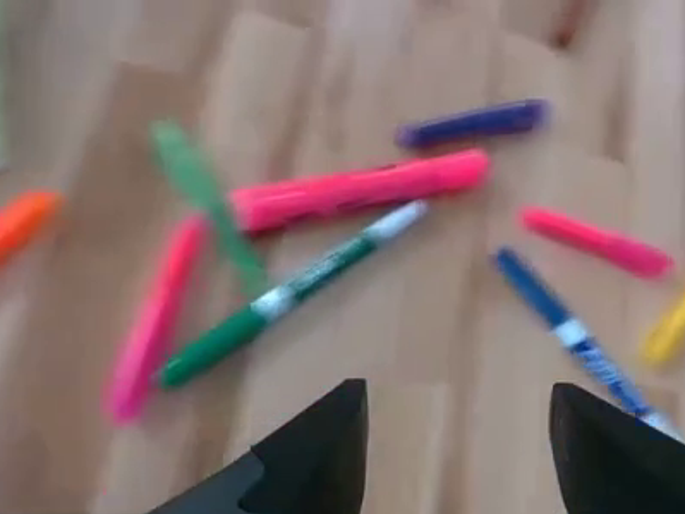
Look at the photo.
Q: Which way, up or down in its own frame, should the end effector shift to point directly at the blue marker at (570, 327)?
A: Down
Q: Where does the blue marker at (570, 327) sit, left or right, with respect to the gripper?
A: Right
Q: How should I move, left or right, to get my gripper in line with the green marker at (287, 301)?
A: Left
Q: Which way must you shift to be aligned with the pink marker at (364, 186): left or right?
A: Left
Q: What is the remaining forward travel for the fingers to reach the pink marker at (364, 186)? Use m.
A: Roughly 0.158 meters
